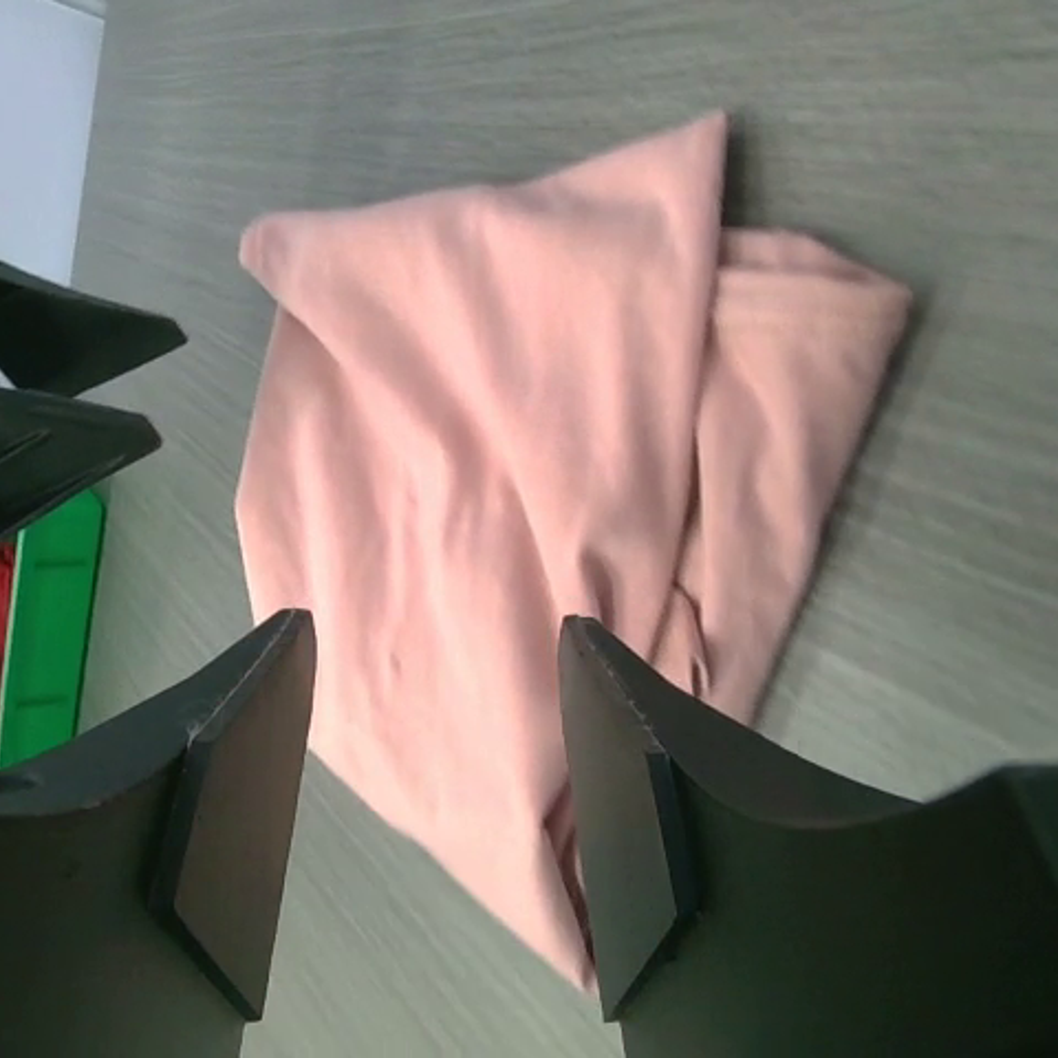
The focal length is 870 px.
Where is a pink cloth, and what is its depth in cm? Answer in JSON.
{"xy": [549, 397], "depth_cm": 24.5}
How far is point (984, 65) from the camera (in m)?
0.19
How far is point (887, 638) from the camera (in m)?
0.20
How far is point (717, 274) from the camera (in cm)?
22.1
